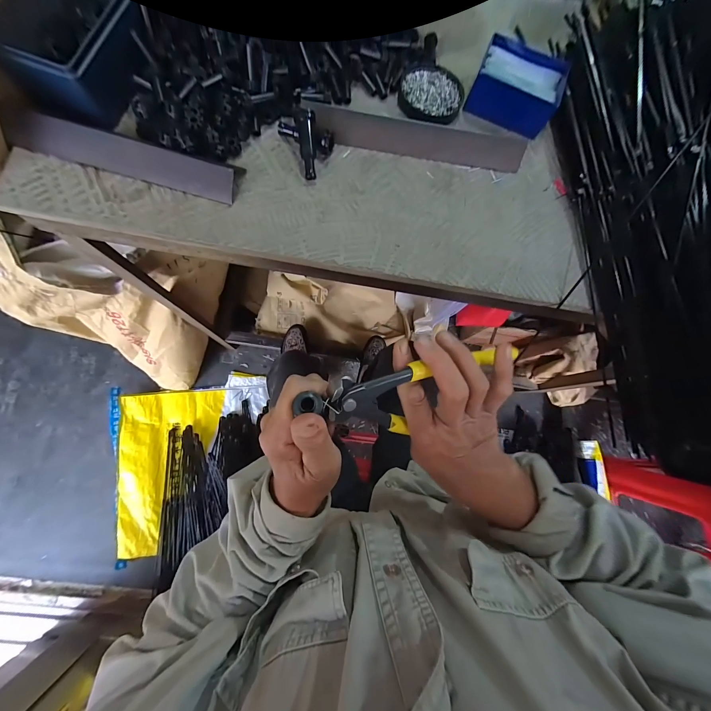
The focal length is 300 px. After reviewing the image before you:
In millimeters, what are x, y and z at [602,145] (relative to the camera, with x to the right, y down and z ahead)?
(317, -270, 384)

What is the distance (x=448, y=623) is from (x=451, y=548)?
58 mm

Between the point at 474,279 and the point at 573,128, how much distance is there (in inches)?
10.64

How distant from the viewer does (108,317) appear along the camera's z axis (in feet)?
2.290

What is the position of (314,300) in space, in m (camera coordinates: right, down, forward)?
(-0.136, -0.184, 0.997)

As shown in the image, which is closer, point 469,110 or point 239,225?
point 239,225

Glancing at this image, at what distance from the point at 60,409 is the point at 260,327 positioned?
2.418 ft

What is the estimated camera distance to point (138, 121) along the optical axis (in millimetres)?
338

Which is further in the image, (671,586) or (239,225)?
(239,225)

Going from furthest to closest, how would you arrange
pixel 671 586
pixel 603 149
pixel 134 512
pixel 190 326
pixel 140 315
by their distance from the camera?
pixel 134 512 > pixel 190 326 > pixel 140 315 > pixel 603 149 > pixel 671 586

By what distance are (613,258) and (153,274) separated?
757mm

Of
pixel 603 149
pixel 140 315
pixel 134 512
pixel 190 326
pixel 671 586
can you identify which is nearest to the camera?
pixel 671 586

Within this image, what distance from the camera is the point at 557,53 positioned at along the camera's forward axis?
420 millimetres

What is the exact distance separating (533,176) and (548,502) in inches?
15.85

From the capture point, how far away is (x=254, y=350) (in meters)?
1.111

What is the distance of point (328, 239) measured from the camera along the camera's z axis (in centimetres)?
34.5

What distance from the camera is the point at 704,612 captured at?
21.2 centimetres

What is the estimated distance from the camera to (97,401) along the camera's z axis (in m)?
1.056

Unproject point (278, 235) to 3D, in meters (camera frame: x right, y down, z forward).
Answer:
(-0.087, -0.136, 0.338)

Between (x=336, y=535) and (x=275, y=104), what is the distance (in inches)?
19.38

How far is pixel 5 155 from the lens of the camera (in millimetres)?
325

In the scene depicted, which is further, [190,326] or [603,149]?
[190,326]

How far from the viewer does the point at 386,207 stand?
0.363 meters
